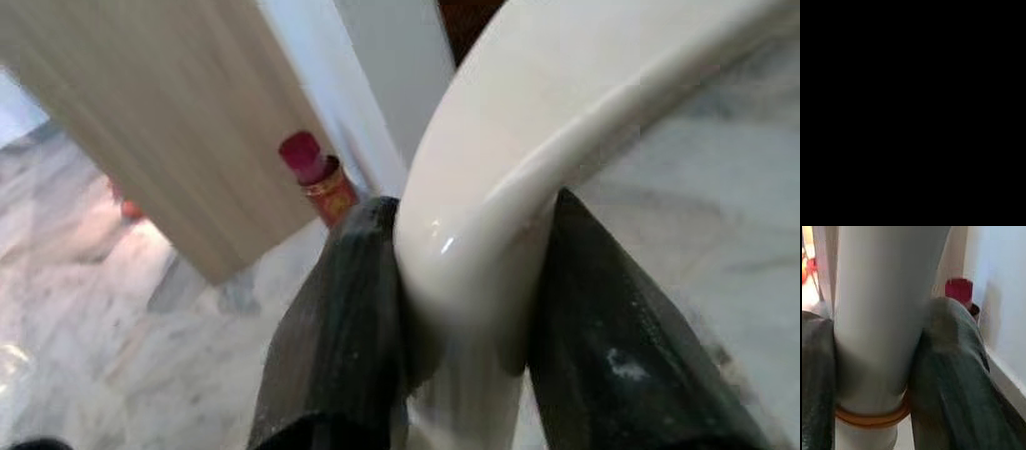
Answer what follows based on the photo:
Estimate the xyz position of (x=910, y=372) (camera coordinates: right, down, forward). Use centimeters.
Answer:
(-0.1, 0.8, 9.0)

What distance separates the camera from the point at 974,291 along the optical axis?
1204mm

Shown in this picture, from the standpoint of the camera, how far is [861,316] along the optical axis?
76 mm

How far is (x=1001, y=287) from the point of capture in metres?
1.059

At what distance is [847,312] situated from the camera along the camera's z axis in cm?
7.7

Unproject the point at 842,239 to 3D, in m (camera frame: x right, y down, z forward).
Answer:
(-0.013, -0.019, 0.069)

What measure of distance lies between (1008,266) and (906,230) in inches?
38.93

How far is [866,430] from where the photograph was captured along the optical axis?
0.316 feet

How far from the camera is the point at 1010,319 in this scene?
105.4cm

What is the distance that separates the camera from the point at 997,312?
110.4 cm

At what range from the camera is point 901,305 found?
74 millimetres

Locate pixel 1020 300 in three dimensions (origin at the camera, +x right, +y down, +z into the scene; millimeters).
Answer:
(259, -94, 996)

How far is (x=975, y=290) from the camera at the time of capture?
119.7 centimetres
